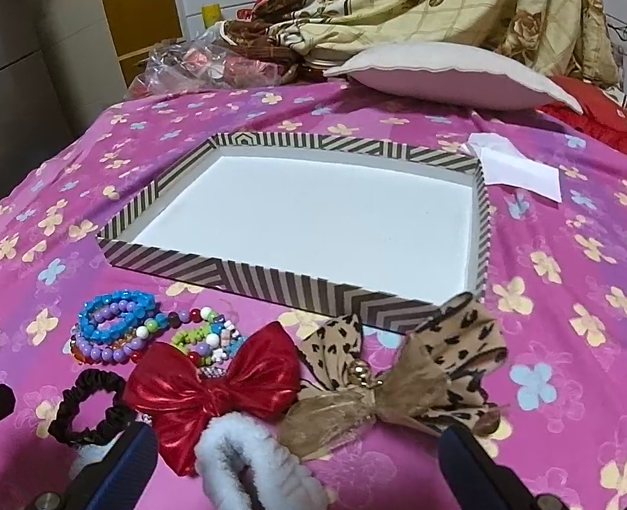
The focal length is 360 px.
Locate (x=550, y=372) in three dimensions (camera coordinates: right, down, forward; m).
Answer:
(0.166, 0.072, 0.200)

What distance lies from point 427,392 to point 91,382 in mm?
221

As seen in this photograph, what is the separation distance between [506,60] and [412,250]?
465 millimetres

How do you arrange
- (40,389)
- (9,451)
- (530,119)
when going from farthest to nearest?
(530,119) → (40,389) → (9,451)

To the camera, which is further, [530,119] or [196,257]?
[530,119]

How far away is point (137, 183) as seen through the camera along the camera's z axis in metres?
0.430

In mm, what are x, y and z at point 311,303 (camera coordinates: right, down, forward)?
(-1, 34, 247)

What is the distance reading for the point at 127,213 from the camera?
33.4 cm

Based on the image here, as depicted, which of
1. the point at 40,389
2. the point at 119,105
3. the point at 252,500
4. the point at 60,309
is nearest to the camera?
the point at 252,500

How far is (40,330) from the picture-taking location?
26.5 cm

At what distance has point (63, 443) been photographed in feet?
0.569

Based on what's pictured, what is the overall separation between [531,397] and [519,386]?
0.039ft

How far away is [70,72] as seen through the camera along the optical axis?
4.225 feet

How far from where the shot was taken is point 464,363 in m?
0.137

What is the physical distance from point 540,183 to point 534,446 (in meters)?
0.309

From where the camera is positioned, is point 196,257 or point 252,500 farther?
point 196,257

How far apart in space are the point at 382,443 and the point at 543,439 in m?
0.105

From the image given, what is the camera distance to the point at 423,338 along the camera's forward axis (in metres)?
0.156

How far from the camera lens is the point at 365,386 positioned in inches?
6.88

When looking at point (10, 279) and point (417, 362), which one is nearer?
point (417, 362)

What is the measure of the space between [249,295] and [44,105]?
1.461 meters

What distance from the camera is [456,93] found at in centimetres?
54.0

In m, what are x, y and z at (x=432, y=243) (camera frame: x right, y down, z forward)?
(0.104, -0.013, 0.306)
